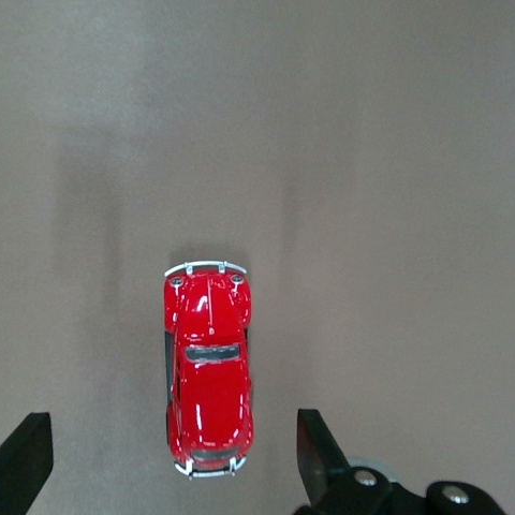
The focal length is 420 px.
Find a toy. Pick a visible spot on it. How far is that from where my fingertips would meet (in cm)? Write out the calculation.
Where the fingertips would meet: pixel (176, 419), depth ≈ 16.4 cm
Toy: pixel (209, 366), depth ≈ 19.9 cm
Ahead = object depth - fingertip depth = 19.9 - 16.4 = 3.5 cm
Right of the fingertips ≈ 1.4 cm
Down from the fingertips ≈ -1.2 cm
Straight-line distance = sqrt(ahead^2 + right^2 + down^2) = sqrt(3.5^2 + 1.4^2 + (-1.2)^2) = 4.0 cm
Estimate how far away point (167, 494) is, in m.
0.236
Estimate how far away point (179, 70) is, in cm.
22.1
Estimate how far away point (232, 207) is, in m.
0.229
